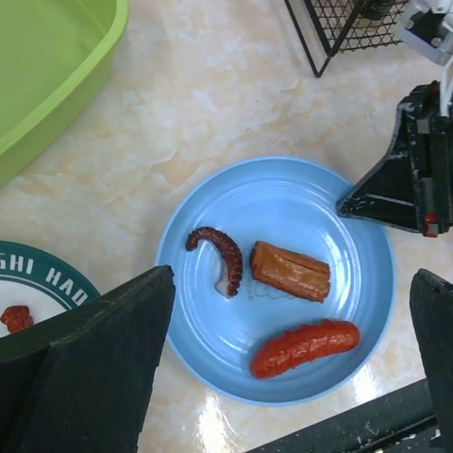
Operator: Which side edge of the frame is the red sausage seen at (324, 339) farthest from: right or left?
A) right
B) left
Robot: B)
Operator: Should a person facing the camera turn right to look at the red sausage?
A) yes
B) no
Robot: B)
